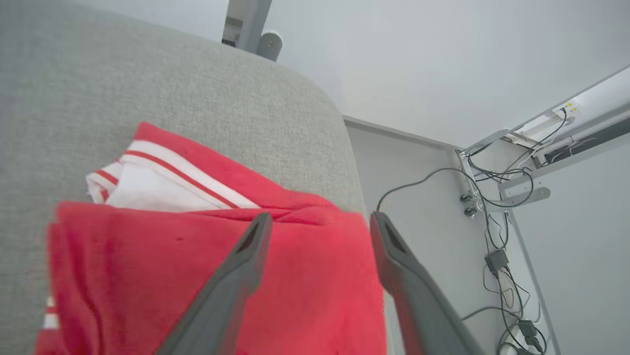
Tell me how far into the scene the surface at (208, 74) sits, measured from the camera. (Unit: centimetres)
26.0 centimetres.
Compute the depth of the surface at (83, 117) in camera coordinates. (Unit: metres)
0.176 metres.
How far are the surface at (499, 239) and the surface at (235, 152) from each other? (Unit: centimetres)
112.6 centimetres.
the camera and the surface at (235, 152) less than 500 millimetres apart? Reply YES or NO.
YES.
